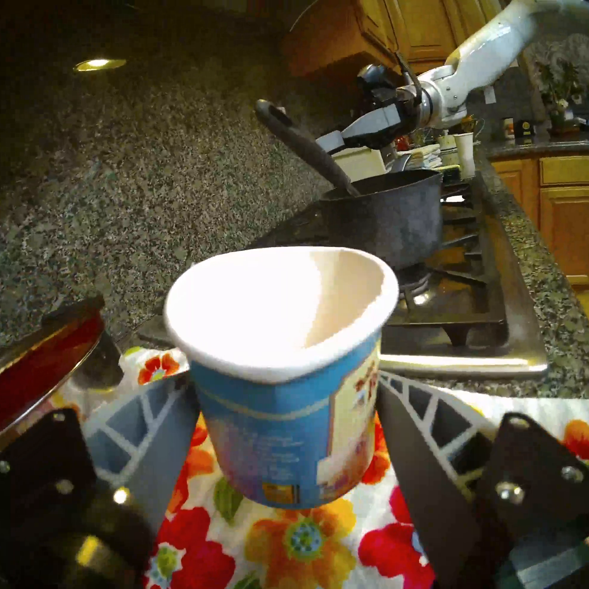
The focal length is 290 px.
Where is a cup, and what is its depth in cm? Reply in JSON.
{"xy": [276, 328], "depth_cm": 14.3}
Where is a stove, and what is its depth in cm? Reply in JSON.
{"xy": [463, 320], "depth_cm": 22.3}
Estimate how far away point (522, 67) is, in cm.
139.7
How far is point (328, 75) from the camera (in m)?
1.034
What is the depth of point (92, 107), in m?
0.418
